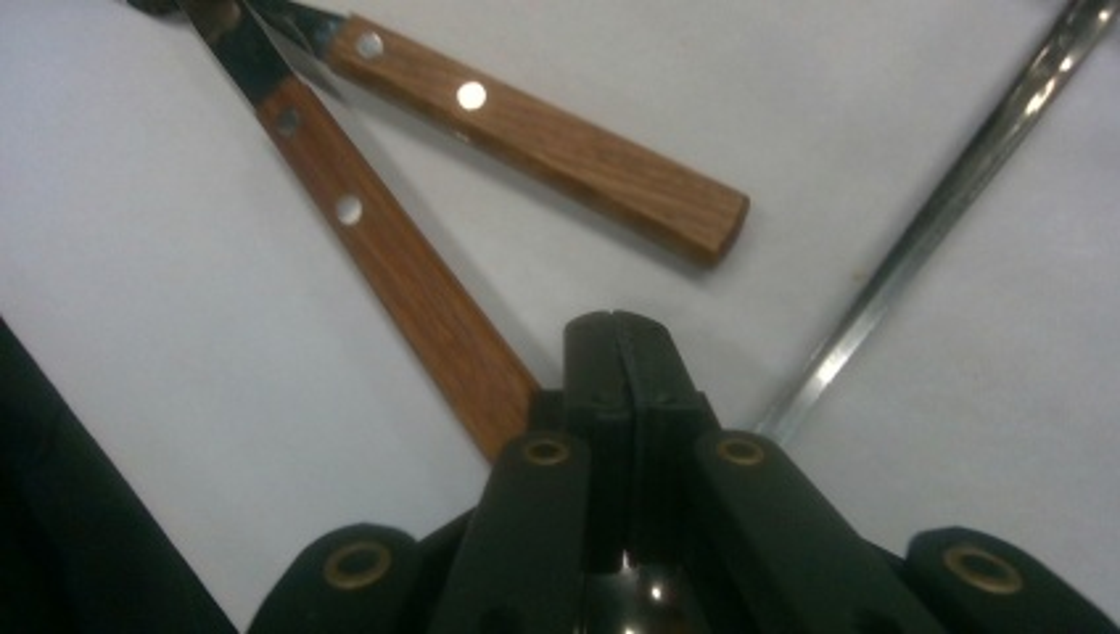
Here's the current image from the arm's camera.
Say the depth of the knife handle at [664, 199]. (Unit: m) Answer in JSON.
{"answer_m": 0.113}
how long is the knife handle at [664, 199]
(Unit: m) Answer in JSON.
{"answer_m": 0.097}
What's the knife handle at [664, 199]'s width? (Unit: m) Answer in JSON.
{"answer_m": 0.014}
